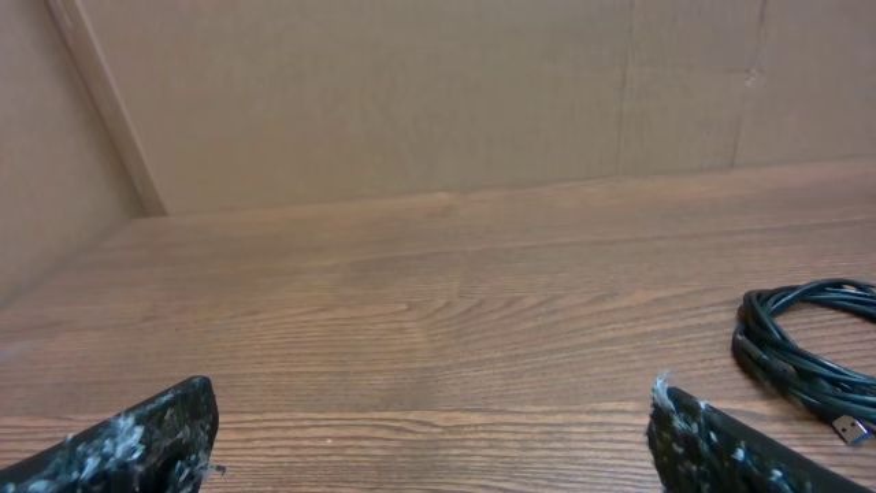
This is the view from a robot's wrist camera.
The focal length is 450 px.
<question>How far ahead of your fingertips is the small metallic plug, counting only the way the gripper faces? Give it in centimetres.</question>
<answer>10.4 centimetres</answer>
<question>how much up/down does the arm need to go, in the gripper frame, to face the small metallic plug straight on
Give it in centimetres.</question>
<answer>down: 12.7 centimetres</answer>
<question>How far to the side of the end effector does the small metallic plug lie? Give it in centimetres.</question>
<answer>right: 22.9 centimetres</answer>
